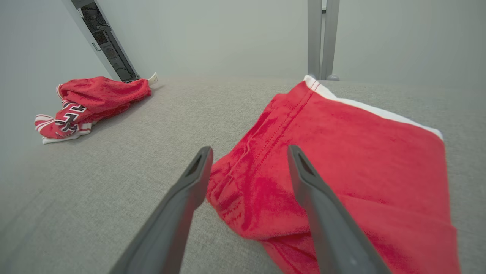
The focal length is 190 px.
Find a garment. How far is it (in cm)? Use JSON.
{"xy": [97, 97], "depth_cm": 31.1}
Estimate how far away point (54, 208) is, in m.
0.22
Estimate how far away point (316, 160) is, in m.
0.14
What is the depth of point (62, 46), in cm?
66.9
